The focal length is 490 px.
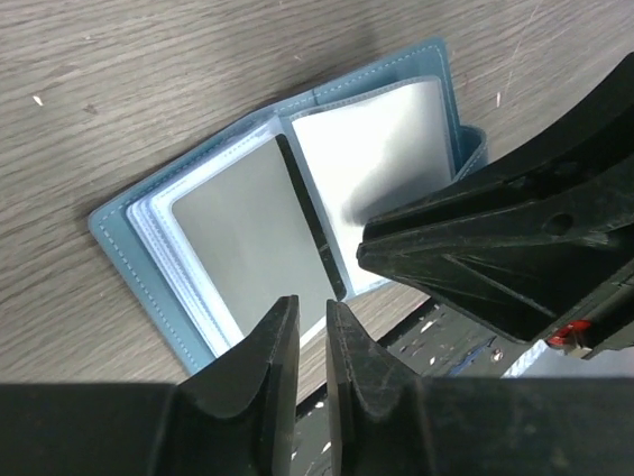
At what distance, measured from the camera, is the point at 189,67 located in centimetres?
17.5

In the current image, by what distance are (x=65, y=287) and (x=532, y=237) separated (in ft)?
0.52

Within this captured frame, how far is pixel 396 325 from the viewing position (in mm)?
288

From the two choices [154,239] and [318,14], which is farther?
[318,14]

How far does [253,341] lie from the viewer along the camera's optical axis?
10.6 cm

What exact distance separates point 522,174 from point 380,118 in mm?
58

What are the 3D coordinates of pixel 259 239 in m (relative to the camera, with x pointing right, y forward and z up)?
(-0.023, 0.193, -0.001)

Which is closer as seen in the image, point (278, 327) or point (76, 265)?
point (278, 327)

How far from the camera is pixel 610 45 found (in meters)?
0.38

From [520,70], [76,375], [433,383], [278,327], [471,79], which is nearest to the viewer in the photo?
[433,383]

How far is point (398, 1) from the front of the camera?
23.1 cm

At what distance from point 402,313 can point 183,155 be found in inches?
6.49

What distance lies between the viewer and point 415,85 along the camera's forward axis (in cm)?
19.3

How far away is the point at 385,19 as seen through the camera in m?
0.23

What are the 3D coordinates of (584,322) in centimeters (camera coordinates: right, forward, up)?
(10.3, 18.5, -3.3)

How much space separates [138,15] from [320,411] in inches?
8.02

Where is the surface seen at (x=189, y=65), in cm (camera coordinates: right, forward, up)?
(-4.6, 17.5, 6.2)

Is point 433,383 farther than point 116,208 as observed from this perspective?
No

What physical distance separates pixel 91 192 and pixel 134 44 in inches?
2.02

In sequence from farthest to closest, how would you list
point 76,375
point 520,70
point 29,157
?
point 520,70
point 76,375
point 29,157

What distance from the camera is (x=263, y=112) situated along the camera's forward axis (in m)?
0.19

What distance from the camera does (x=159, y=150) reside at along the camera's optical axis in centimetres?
17.5
